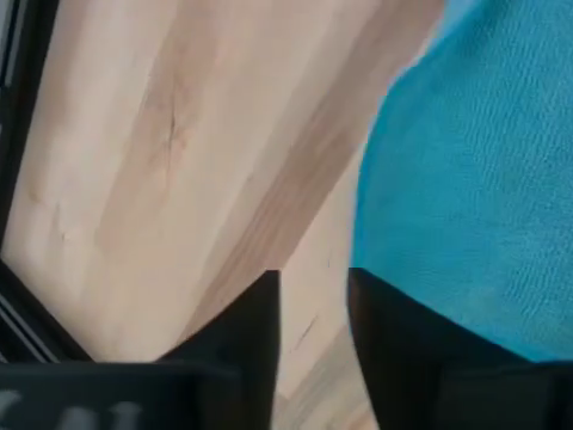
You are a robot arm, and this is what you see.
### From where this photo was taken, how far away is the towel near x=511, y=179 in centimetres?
15.8 centimeters

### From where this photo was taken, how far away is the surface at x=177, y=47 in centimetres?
21.8 centimeters

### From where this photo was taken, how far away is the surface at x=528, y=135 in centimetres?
15.3 centimeters

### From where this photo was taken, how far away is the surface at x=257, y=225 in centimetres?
21.4 centimeters

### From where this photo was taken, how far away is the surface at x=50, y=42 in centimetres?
26.3 centimeters

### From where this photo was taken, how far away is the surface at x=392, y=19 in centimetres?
16.8 centimeters

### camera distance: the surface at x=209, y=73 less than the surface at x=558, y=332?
no

